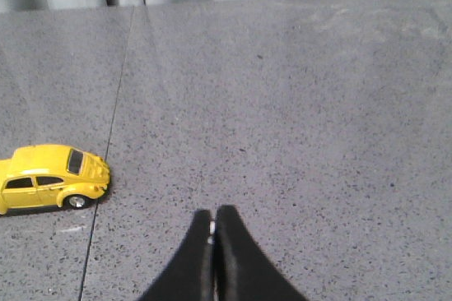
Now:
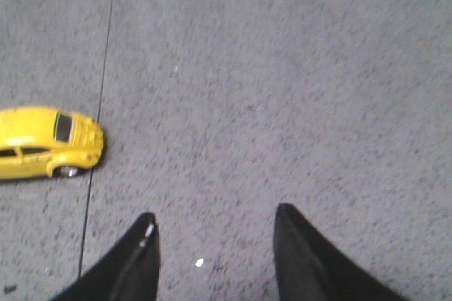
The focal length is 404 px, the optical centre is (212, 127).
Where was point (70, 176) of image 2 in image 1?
[77, 207]
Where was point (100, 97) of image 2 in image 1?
[108, 142]
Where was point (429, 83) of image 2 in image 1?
[402, 129]
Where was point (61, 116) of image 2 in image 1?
[74, 151]
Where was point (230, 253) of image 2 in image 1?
hidden
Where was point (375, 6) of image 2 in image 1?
[352, 68]
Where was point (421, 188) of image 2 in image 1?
[398, 217]
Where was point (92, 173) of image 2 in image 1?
[97, 205]
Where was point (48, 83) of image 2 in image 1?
[63, 131]
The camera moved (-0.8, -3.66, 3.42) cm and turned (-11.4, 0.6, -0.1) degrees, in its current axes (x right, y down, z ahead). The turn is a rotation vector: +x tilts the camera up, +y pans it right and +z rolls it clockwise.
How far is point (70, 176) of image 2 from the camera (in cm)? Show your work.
Same point in image 1: (77, 207)
Lens distortion: small
Without the rotation = (77, 207) rotated by (11.4, -0.6, 0.1) degrees = (75, 125)
Parallax in y = 125 − 176 = -51 px
Pixels from centre = 125 − 127 = -2 px
Depth = (focal length × move down − pixels from centre × move ahead) ÷ parallax = (404 × (-3.66) − (-2) × 3.42) ÷ (-51) = (-1478.64 − (-6.84)) ÷ (-51) = -1471.8 ÷ (-51) = 28.9 cm
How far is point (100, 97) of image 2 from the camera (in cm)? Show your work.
Same point in image 1: (108, 142)
Lens distortion: small
Without the rotation = (108, 142) rotated by (11.4, -0.6, 0.1) degrees = (102, 61)
Parallax in y = 61 − 97 = -36 px
Pixels from centre = 61 − 127 = -66 px
Depth = (focal length × move down − pixels from centre × move ahead) ÷ parallax = (404 × (-3.66) − (-66) × 3.42) ÷ (-36) = (-1478.64 − (-225.72)) ÷ (-36) = -1252.92 ÷ (-36) = 34.8 cm
